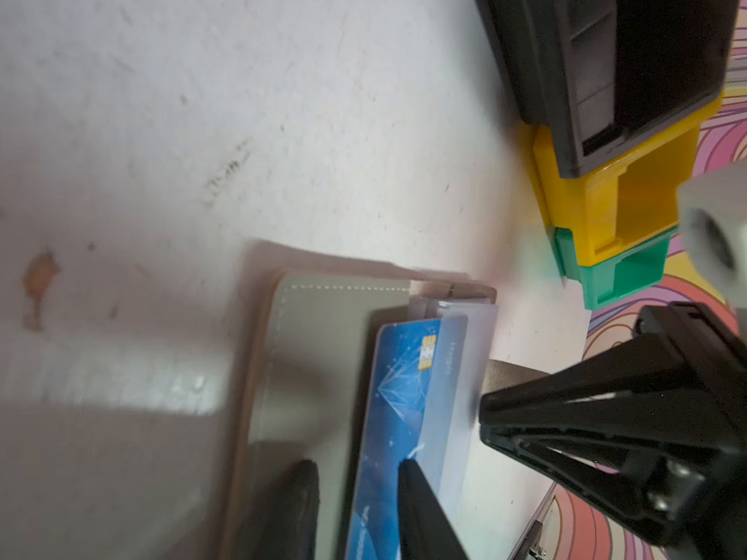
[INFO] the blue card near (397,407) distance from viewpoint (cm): 13
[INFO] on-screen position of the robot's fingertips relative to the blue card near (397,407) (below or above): below
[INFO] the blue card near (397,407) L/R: right
